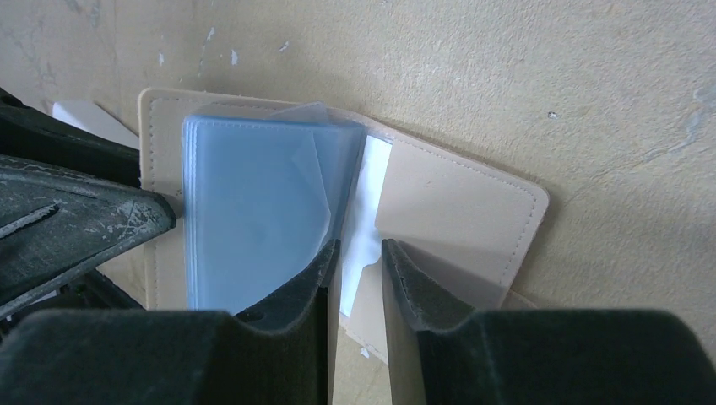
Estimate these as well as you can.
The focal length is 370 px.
1. Now find how far the spot at 296,291 is from the spot at 579,294. Report lengths in cm.
9.3 cm
2. Camera-to-spot at 296,291 range? Report lengths in cm.
9.1 cm
3. quick q: the spot at 579,294 under 22 cm from the cam?
Yes
4. Estimate how far from the lens the spot at 442,197 is. Report lengths in cm.
13.7 cm
5. Tell me how far into the scene the spot at 497,126 sits, measured from the camera. Report lengths in cm.
12.1 cm
6. What depth would a depth sensor at the camera report for the spot at 534,59? Report lengths in cm.
11.0 cm
